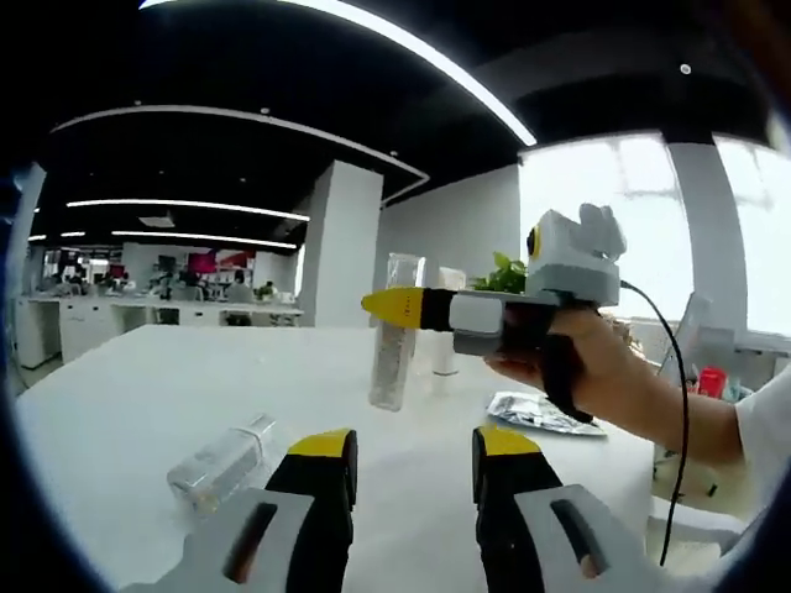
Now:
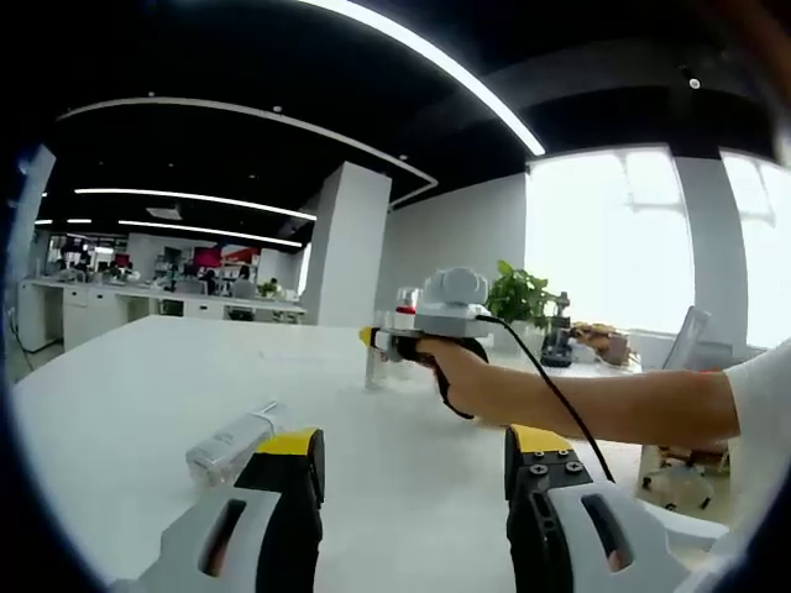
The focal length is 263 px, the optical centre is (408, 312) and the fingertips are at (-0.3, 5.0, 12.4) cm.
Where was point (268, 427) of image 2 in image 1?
[254, 443]
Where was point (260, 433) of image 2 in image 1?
[244, 449]
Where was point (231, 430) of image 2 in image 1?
[213, 448]
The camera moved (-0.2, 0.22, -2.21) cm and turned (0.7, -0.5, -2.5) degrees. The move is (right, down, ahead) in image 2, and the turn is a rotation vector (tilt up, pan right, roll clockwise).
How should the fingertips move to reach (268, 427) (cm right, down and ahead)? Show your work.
In image 1: (254, 443)
Lens distortion: too large to triangulate
Depth: about 17.3 cm
Right of the camera: about -11.1 cm
Down from the camera: about 9.2 cm
From the fingertips = (right, down, depth) - fingertips = (-11.1, 9.2, 17.3) - (-0.3, 5.0, 12.4) = (-10.8, 4.2, 4.9) cm
Between the fingers? no
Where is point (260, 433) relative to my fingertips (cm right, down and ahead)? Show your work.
In image 1: (244, 449)
Lens distortion: too large to triangulate
Depth: about 16.0 cm
Right of the camera: about -11.2 cm
Down from the camera: about 9.1 cm
From the fingertips = (right, down, depth) - fingertips = (-11.2, 9.1, 16.0) - (-0.3, 5.0, 12.4) = (-10.9, 4.1, 3.6) cm
Between the fingers? no
